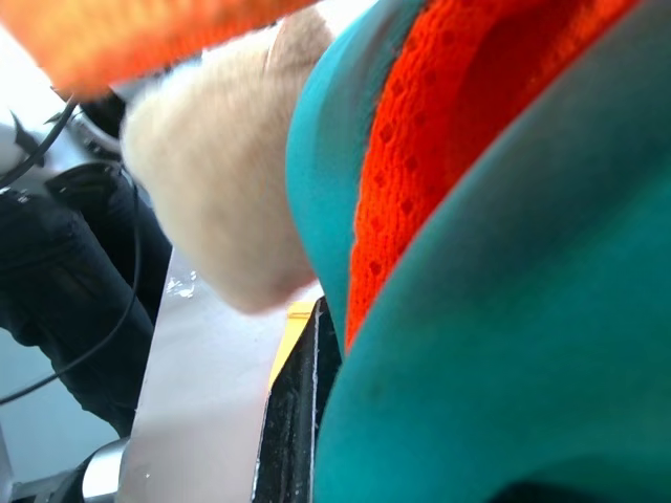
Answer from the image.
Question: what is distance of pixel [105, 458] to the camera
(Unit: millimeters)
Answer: Pixel [105, 458] sits about 309 millimeters away.

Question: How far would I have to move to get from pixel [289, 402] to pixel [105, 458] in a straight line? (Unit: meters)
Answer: approx 0.319 meters

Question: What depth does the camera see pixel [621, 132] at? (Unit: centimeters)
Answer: Maybe 4.2 centimeters.

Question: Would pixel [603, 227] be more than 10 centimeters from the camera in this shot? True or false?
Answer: False

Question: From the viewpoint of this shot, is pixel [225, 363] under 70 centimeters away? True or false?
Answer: True

